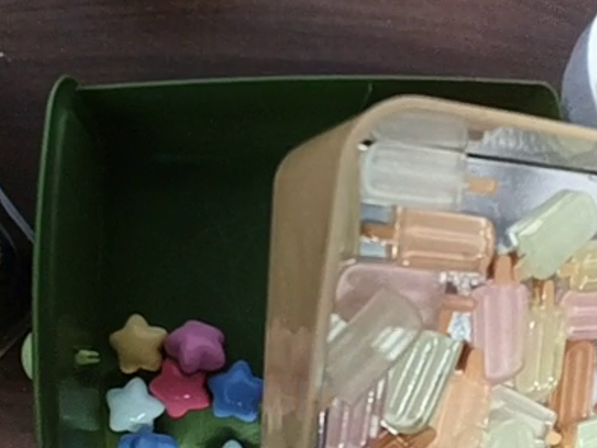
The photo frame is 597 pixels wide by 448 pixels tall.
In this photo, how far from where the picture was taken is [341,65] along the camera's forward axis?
239 mm

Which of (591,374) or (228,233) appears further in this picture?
(228,233)

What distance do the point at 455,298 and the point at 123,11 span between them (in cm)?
22.0

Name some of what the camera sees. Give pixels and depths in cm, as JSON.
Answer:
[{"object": "beige tin", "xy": [315, 288], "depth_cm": 7.4}, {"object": "green tray", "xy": [187, 167], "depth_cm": 21.7}]

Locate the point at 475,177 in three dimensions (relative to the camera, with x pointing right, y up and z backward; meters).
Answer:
(0.042, 0.011, -0.116)

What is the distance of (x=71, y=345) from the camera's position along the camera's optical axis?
0.158 metres

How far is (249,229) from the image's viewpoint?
213 millimetres

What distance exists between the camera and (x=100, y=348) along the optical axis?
0.192m

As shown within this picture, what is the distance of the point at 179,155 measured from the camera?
0.217 metres

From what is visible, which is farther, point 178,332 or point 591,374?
point 178,332

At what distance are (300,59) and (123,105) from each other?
0.308 feet

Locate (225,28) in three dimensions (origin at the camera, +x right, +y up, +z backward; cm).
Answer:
(-3.7, 9.8, -24.1)

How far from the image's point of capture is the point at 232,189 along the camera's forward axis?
0.710 feet

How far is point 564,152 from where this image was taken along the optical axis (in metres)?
0.108

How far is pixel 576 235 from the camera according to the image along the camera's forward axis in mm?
124

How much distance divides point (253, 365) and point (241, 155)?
0.089m

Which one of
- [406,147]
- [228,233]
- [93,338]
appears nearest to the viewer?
[406,147]

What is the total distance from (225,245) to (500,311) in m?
0.122
